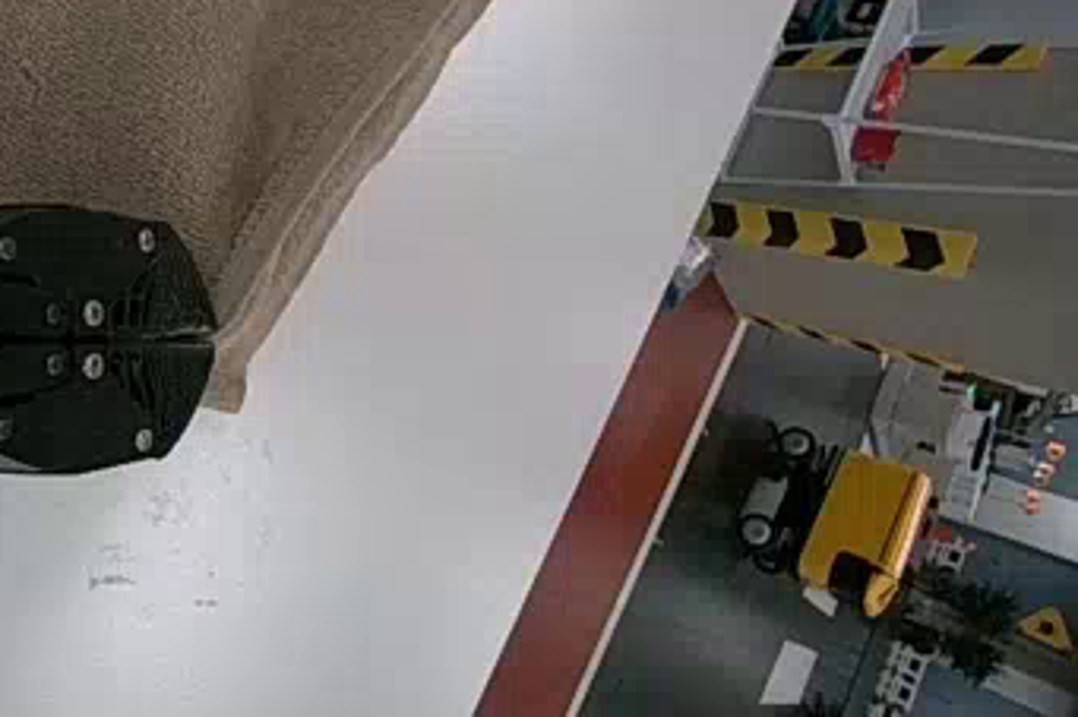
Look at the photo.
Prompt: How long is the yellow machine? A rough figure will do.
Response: 2 ft.

